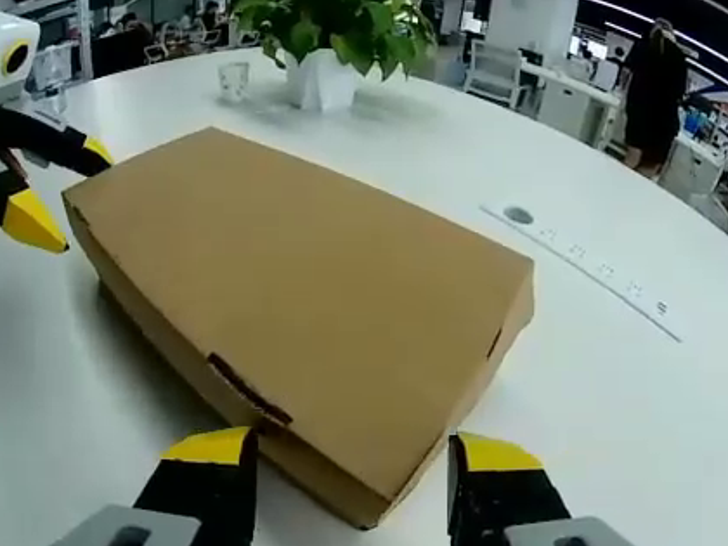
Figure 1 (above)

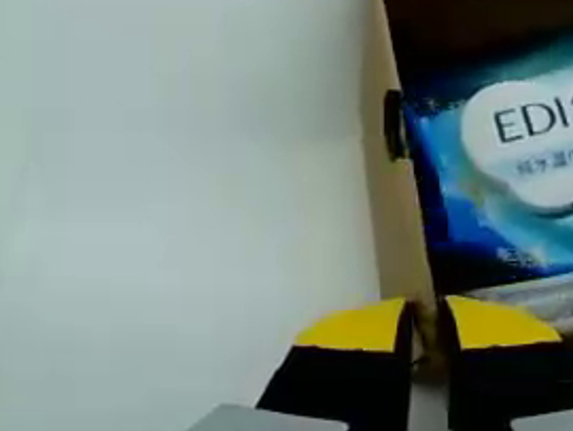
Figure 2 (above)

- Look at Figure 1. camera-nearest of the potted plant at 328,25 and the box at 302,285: The box
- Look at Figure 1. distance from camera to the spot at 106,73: 1829mm
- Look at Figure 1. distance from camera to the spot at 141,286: 136mm
